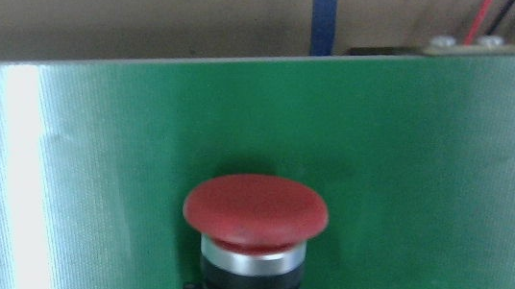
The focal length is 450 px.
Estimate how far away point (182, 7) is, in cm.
19.2
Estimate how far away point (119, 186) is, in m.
0.146
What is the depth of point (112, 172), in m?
0.144
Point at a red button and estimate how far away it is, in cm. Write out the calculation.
Location: (251, 212)
Edge pixels: (183, 214), (327, 214)
Span in pixels = 327 - 183 = 144 px
Physical span ≈ 4.2 cm
Depth = focal length × physical span / span in pixels = 450 × 4.2 / 144 = 13.1 cm
